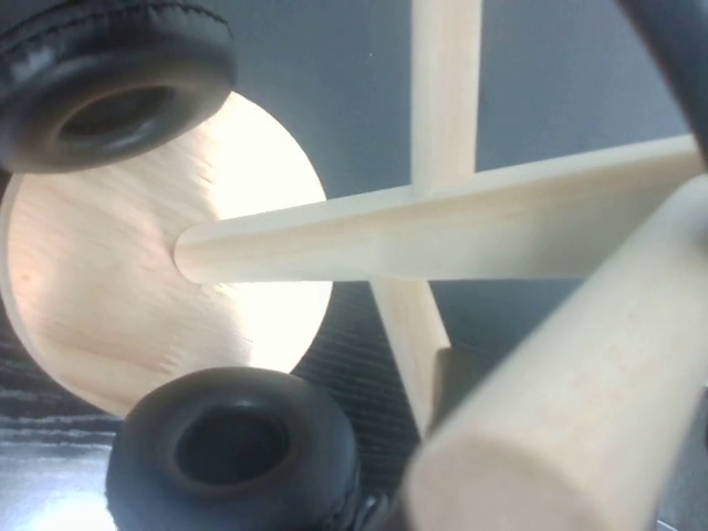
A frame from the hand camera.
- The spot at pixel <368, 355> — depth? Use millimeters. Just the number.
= 309
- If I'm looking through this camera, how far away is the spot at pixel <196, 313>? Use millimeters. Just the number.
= 238
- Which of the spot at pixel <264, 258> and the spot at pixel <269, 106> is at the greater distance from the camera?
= spot at pixel <269, 106>
